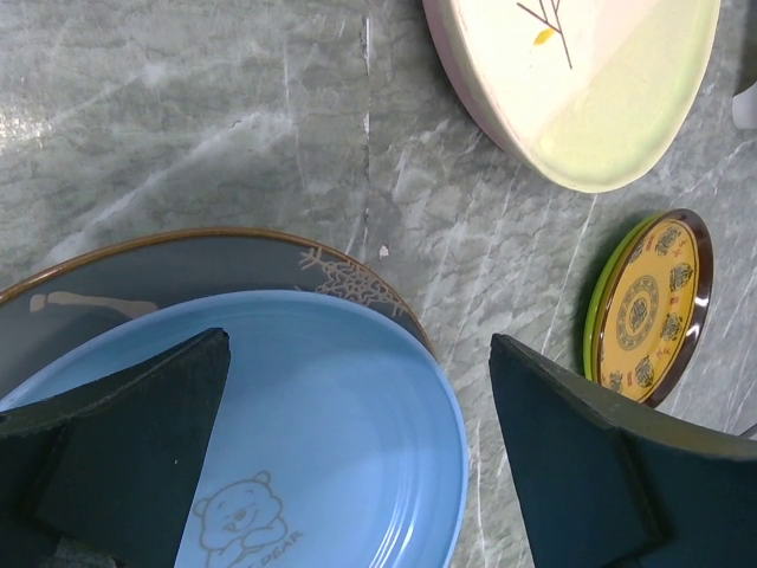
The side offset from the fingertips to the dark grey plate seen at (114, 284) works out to 2.9 in left.
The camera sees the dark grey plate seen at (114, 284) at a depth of 5.4 in.
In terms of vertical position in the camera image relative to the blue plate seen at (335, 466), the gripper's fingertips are further up.
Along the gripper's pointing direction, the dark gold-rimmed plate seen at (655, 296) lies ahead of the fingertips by 5.2 in.
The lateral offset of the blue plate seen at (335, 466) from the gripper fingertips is 0.5 in left.
